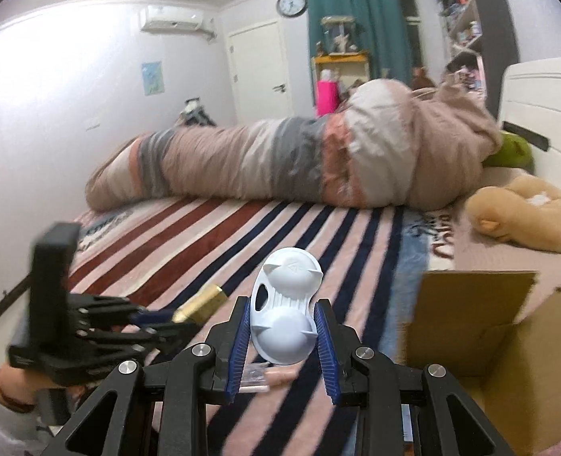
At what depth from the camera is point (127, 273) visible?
0.510 meters

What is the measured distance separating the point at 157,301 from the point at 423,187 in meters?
0.682

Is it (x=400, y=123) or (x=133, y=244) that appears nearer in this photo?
(x=400, y=123)

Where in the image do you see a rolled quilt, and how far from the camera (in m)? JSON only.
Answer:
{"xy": [300, 161], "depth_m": 0.667}

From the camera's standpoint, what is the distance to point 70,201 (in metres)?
1.621

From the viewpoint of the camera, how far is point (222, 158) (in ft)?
2.400

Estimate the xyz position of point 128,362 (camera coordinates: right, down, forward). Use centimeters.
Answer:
(-5.4, 4.7, 6.5)

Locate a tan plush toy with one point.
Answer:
[527,213]

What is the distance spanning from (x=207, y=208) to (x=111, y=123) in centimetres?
203.4

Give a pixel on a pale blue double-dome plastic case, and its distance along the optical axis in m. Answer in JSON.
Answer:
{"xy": [286, 316], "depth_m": 0.113}

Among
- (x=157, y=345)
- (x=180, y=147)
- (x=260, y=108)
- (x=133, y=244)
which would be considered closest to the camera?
(x=157, y=345)

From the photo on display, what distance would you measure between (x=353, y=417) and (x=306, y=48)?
3.407 m

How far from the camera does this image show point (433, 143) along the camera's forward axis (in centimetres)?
48.7

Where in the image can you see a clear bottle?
(263, 377)

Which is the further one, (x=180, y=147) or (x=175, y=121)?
(x=175, y=121)

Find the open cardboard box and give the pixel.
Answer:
[487, 330]

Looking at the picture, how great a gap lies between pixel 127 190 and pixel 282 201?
0.632 meters

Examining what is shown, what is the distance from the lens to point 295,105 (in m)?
3.004

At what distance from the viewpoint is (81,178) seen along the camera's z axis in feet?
5.557

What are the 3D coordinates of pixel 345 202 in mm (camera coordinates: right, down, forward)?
(186, -73, 682)

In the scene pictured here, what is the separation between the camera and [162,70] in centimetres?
218.7

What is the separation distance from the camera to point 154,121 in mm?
2294
